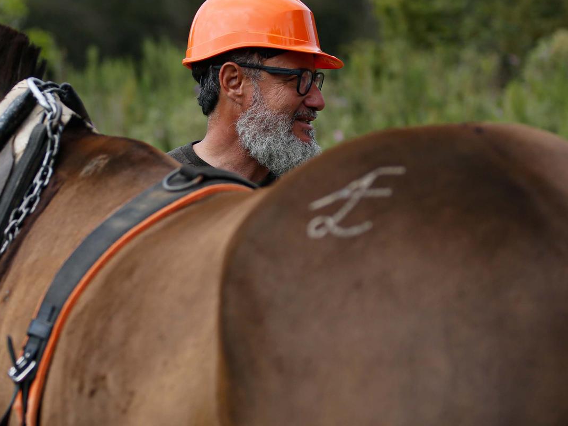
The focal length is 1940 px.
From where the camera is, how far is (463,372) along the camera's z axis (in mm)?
2635

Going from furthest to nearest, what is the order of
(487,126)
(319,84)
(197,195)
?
1. (319,84)
2. (197,195)
3. (487,126)

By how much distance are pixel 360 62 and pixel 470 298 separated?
17410mm

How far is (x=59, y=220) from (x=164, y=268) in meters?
0.82

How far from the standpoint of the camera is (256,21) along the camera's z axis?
6.17 m

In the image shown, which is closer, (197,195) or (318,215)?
(318,215)

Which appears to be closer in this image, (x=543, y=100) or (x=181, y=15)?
(x=543, y=100)

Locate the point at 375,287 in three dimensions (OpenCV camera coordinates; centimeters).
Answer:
(13, 11, 279)

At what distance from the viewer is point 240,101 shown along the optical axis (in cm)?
637

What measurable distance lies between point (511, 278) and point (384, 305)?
0.60 feet

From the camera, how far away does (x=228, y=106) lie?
644cm

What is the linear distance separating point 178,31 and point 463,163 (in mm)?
46512

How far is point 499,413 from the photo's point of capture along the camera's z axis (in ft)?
8.55

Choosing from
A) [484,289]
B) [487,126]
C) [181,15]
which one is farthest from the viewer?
[181,15]

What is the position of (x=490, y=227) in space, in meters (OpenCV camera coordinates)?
(0.30, 0.02, 2.80)

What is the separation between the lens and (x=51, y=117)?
14.5ft

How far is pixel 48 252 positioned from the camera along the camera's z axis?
162 inches

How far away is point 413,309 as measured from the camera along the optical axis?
2.72m

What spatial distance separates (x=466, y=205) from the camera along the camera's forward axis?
2.87 metres

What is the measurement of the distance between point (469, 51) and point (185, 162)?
22488mm

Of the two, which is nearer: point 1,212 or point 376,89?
point 1,212

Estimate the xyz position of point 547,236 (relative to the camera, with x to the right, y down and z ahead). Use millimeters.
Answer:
(372, 34, 2757)

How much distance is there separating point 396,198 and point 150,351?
57 cm
